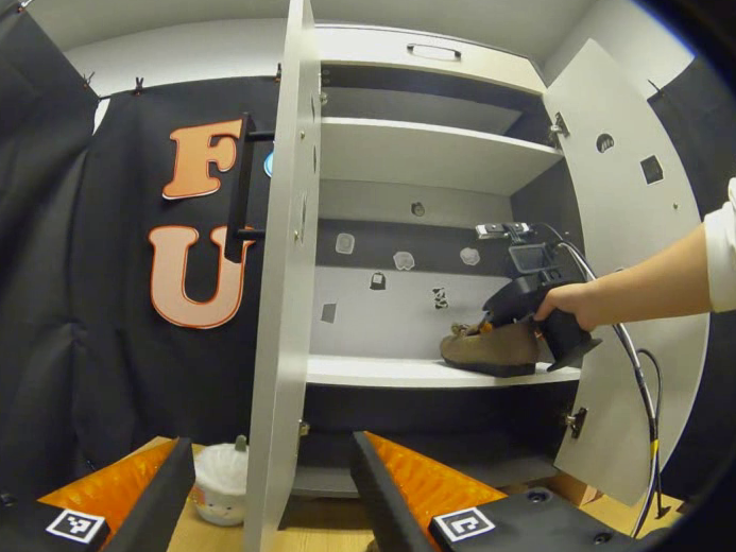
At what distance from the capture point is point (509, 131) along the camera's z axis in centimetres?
80.0

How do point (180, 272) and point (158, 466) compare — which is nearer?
point (158, 466)

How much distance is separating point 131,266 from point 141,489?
1.083 meters

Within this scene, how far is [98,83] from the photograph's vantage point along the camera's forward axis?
3.246ft

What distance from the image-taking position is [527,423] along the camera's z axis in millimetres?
655

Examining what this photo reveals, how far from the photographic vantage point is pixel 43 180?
61.0 centimetres

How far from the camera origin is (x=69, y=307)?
72.7cm

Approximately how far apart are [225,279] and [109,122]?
86.6cm

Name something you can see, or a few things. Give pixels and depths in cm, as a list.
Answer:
- shoe cabinet (423, 154): 67.1 cm

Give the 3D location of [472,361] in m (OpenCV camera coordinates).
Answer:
(0.181, 0.156, 0.539)

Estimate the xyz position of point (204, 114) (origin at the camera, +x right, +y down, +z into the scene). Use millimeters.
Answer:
(-549, -687, 1008)

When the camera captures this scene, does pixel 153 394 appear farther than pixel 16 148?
Yes

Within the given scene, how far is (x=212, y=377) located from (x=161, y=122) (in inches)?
41.77

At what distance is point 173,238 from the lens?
3.006 ft

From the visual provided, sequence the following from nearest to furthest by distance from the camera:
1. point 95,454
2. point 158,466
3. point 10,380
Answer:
point 158,466 → point 10,380 → point 95,454

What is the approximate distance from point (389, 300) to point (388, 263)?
0.325ft

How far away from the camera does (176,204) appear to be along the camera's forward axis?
0.942 metres

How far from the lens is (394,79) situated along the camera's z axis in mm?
645
